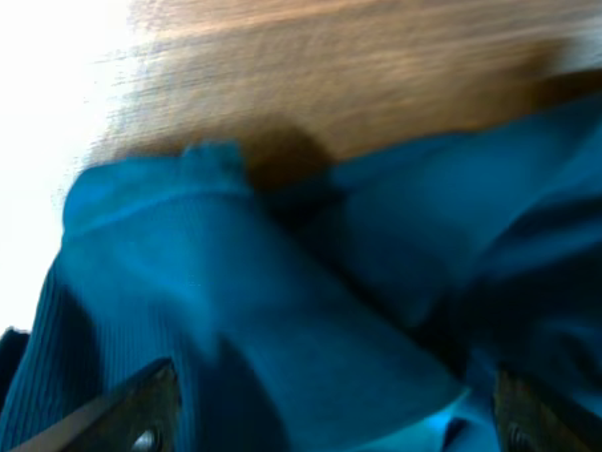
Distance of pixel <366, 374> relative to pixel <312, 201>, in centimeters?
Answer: 6.4 centimeters
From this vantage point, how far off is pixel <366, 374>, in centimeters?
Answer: 10.9 centimeters
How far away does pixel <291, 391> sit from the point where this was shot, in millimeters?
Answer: 109 millimeters
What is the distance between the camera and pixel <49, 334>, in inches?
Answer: 4.6 inches
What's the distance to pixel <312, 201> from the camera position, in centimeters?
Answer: 15.1 centimeters
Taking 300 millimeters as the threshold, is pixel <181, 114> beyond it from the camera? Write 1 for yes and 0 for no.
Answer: 0
